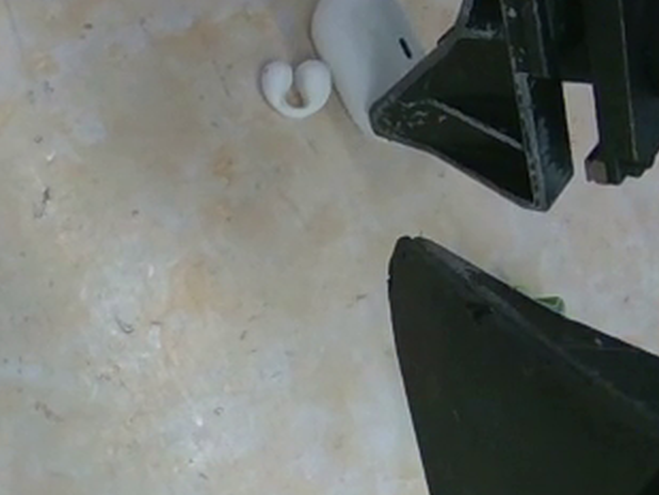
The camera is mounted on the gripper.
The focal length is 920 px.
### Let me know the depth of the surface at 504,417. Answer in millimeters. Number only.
115

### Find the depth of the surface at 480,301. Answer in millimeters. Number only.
122

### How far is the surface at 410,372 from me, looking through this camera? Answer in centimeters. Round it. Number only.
15

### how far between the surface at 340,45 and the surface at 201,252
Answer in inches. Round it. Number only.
4

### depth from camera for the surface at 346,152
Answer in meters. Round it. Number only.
0.38

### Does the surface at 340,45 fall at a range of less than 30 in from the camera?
Yes.

